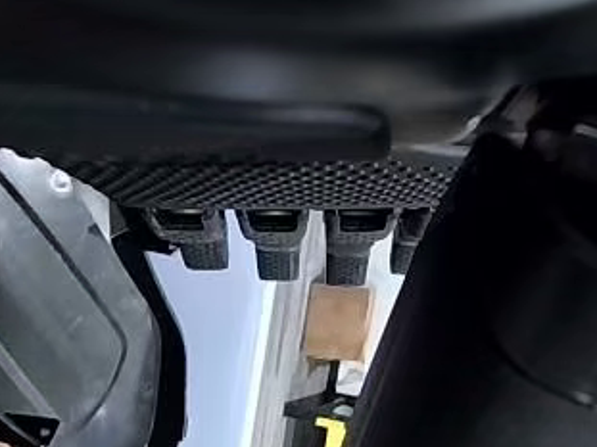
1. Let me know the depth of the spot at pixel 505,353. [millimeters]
61 mm
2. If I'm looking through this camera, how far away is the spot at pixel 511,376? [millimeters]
61 mm
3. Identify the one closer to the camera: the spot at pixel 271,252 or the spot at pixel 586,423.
the spot at pixel 586,423
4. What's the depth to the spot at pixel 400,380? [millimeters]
71 mm
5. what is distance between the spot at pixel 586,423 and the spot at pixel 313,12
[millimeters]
49 mm
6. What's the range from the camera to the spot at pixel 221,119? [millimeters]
61 mm
